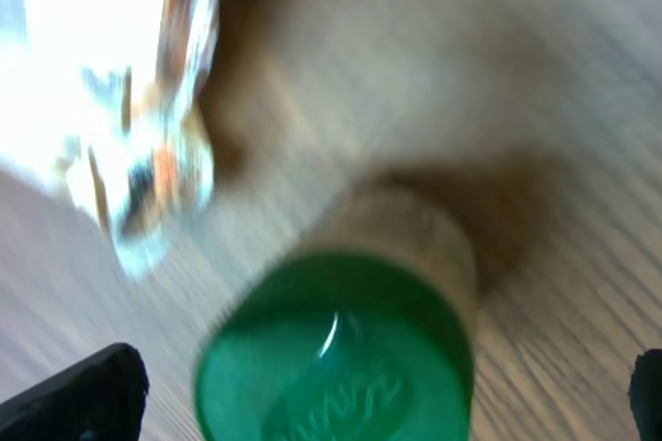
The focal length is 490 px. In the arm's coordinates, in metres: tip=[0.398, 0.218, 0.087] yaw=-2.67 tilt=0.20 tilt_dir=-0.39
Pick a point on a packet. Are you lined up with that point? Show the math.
Packet: pixel (68, 6)
Going straight down, the gripper lands at: (401, 359)
Offset right in the picture ≈ -0.106 m
Offset up in the picture ≈ 0.072 m
Picture right, in the arm's axes = (cos(yaw), sin(yaw)) = (cos(-2.67), sin(-2.67)) = (-0.891, -0.454)
Picture up, in the arm's axes = (-sin(yaw), cos(yaw)) = (0.454, -0.891)
Move = offset right · picture right + offset up · picture up = -0.106 · (-0.891, -0.454) + 0.072 · (0.454, -0.891) = (0.127, -0.016) m
Goal = tip + move = (0.398, 0.218) + (0.127, -0.016) = (0.525, 0.202) m
Distance to move = √(0.127² + (-0.016)²) = 0.128 m
Lined up (within 0.02 m)? 0.128 ≥ 0.02, so no
